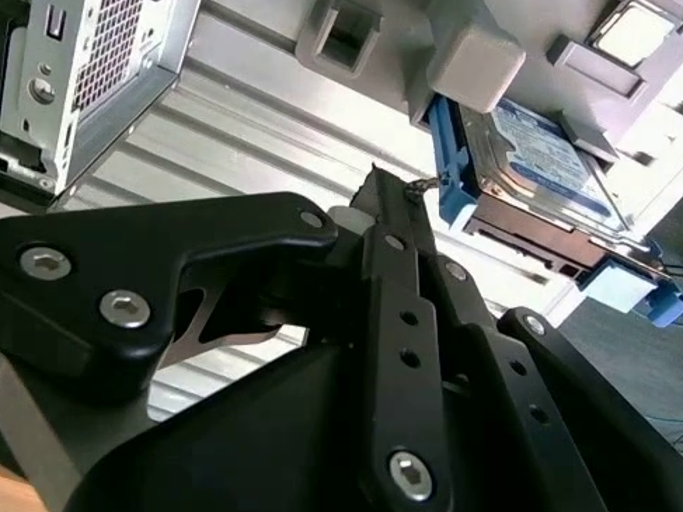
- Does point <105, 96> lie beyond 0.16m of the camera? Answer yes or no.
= yes
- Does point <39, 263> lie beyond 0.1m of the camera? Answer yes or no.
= no
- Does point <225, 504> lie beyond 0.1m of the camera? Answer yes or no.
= no
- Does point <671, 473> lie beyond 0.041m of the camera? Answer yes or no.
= yes
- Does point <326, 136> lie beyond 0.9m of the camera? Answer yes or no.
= no
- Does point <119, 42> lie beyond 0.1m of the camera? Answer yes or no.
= yes
